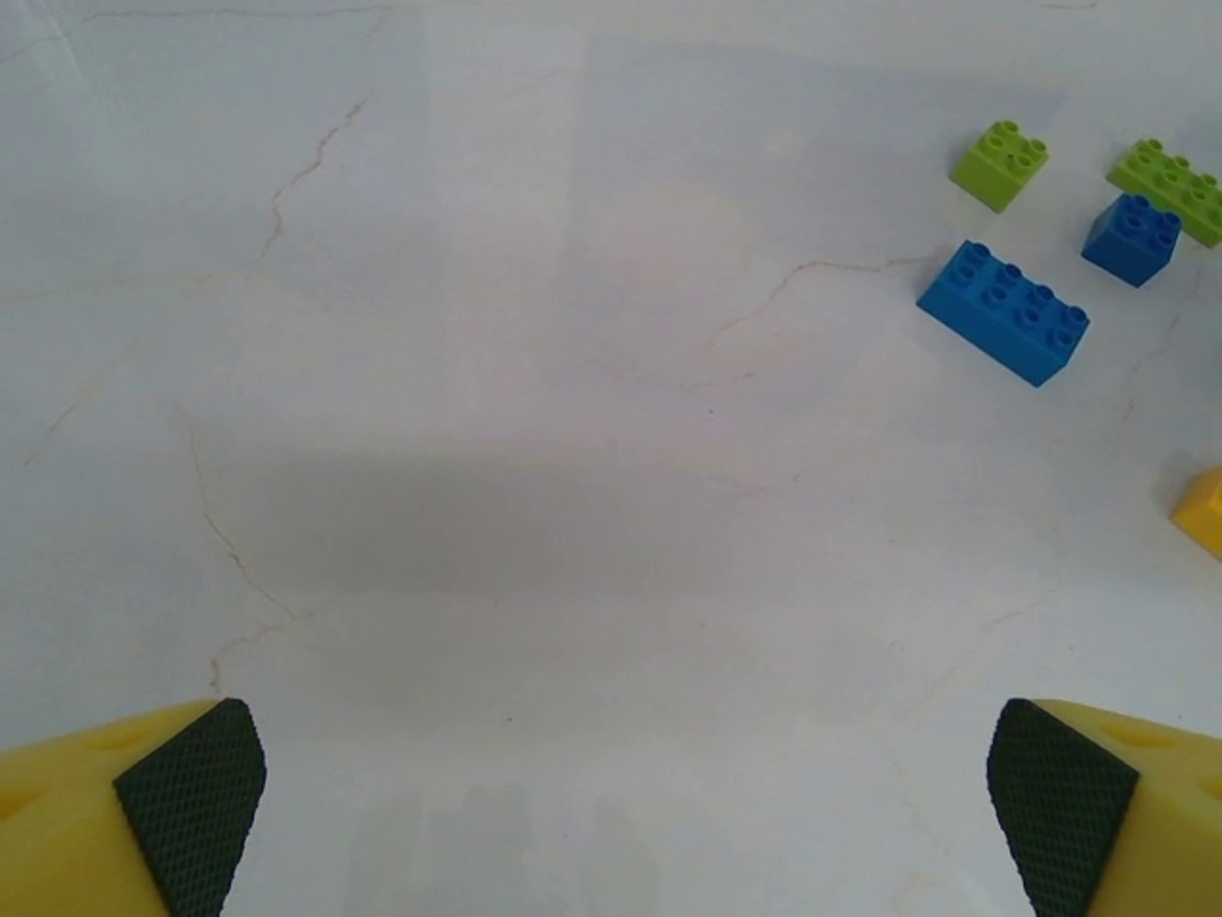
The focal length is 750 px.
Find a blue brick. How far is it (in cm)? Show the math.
Pixel: (982, 297)
Endpoints: (944, 269), (1070, 356)
Size in the image = √((1070 - 944)² + (356 - 269)²) = 153 px
Actual size ≈ 6.2 cm
Depth = focal length · actual size / size in the image = 750 · 6.2 / 153 = 30.4 cm
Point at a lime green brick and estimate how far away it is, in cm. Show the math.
Pixel: (1003, 161)
Endpoints: (973, 193), (1023, 138)
Size in the image = √((1023 - 973)² + (193 - 138)²) = 74 px
Actual size ≈ 3.6 cm
Depth = focal length · actual size / size in the image = 750 · 3.6 / 74 = 36.5 cm
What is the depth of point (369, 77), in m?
0.341
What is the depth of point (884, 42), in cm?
41.2
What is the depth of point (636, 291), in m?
0.311
